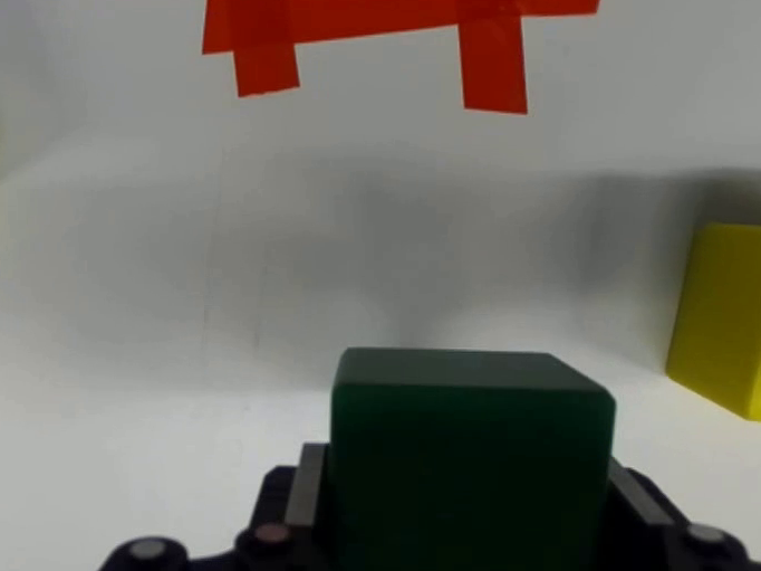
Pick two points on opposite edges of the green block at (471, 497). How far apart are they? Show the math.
Physical size ≈ 5.2 cm
Endpoints: (321, 481), (601, 511)
Apparent size = sqrt((601 - 321)^2 + (511 - 481)^2) = 282 px
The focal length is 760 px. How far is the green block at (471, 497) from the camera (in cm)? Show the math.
Distance from the camera = focal length * physical size / apparent size = 760 * 5.2 / 282 = 14.0 cm
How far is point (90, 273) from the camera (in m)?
0.248
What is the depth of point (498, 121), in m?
0.231
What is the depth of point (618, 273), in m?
0.241
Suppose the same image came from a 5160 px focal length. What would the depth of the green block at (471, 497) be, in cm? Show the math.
Distance from the camera = focal length * physical size / apparent size = 5160 * 5.2 / 282 = 95.1 cm
